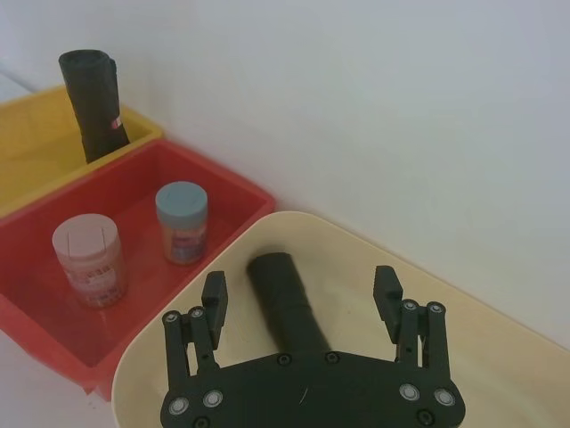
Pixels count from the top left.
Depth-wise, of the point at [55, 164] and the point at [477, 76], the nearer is the point at [477, 76].
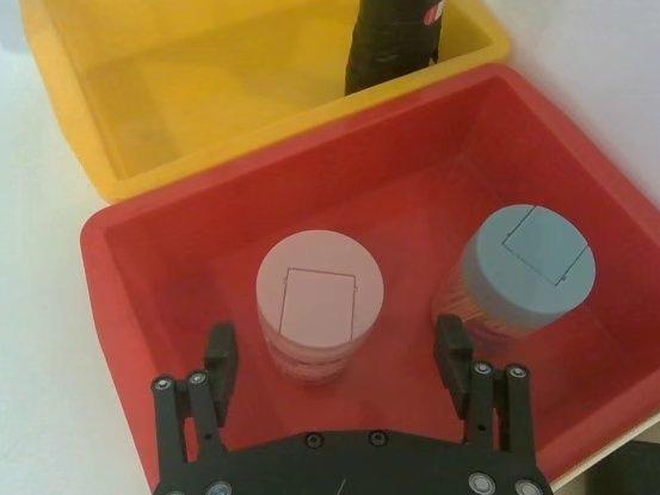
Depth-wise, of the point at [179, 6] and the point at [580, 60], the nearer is the point at [580, 60].
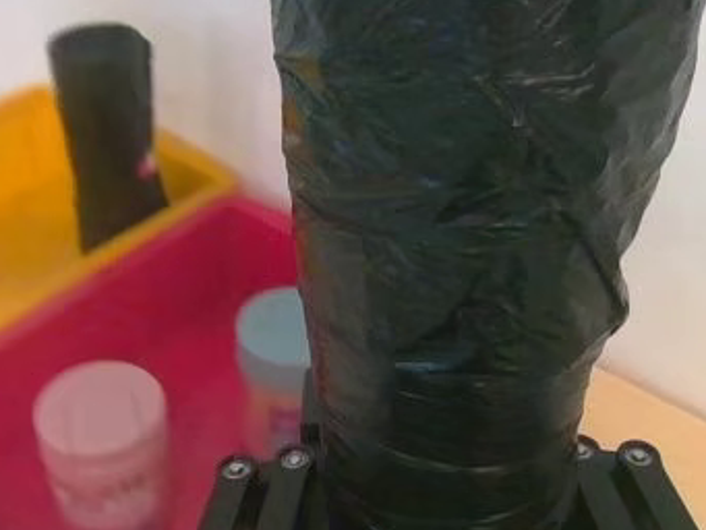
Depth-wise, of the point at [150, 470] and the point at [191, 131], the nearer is the point at [150, 470].
